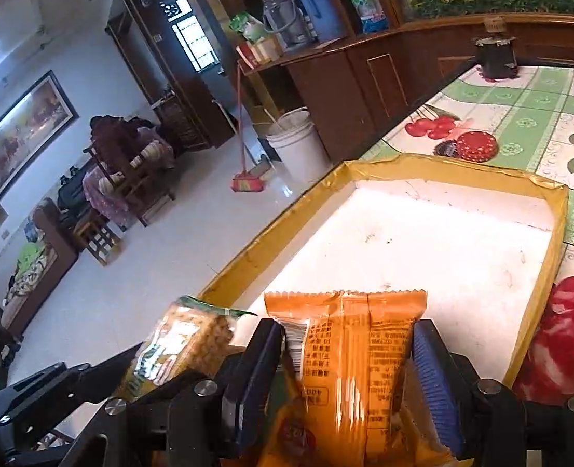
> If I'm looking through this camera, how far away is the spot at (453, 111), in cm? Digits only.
32.0
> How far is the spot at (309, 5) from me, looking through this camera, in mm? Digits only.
1223
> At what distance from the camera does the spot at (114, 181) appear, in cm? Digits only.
271.6
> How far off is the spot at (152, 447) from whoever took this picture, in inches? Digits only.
2.6
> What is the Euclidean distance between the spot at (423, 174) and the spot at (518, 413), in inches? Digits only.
7.3
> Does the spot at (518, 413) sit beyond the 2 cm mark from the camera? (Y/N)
Y
